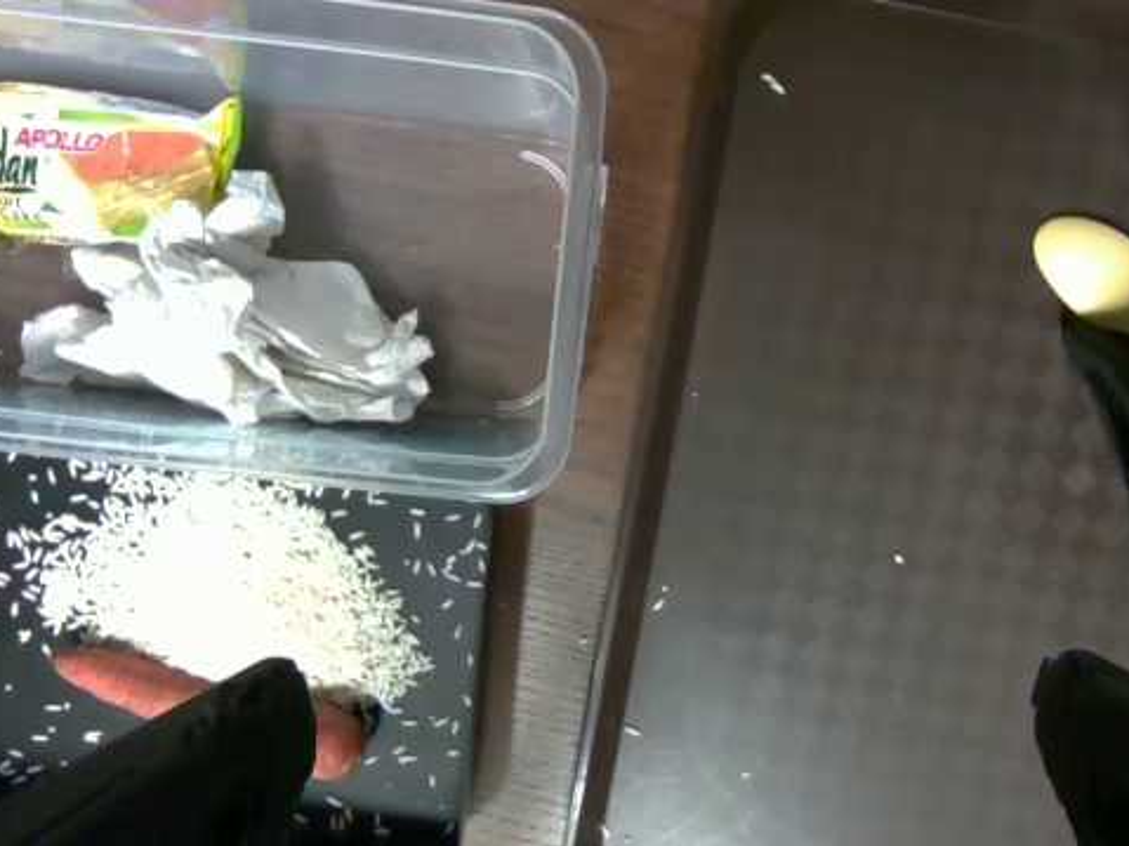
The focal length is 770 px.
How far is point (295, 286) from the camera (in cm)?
27.2
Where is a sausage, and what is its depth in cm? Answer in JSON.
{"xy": [126, 679], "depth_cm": 31.0}
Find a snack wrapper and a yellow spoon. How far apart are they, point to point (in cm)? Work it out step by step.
Snack wrapper: at (62, 163), depth ≈ 27.7 cm
Yellow spoon: at (1094, 262), depth ≈ 29.7 cm
Gap in the image plane ≈ 39.0 cm
Depth gap = 29.7 - 27.7 = 2.0 cm
Distance = sqrt(gap in the image plane^2 + depth gap^2) = sqrt(39.0^2 + 2.0^2) = 39.1 cm
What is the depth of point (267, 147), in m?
0.296
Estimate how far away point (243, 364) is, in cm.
26.4
